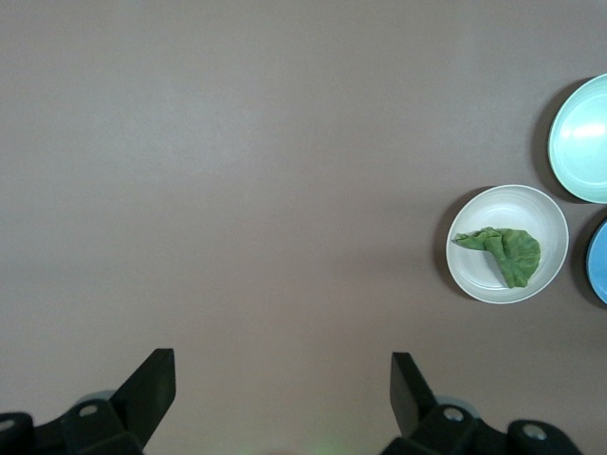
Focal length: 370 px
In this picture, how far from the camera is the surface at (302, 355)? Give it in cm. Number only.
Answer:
65.4
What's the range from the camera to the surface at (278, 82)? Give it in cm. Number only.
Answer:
56.8
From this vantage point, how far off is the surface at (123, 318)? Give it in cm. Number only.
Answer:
64.2
